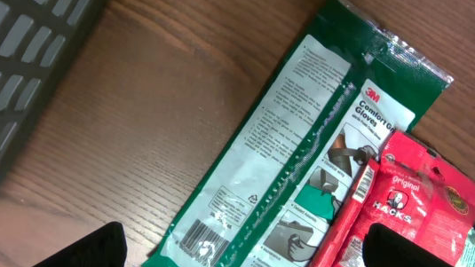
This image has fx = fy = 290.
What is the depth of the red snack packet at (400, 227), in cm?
25.0
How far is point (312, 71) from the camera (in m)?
0.262
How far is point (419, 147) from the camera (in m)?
0.266
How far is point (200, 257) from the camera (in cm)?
25.9
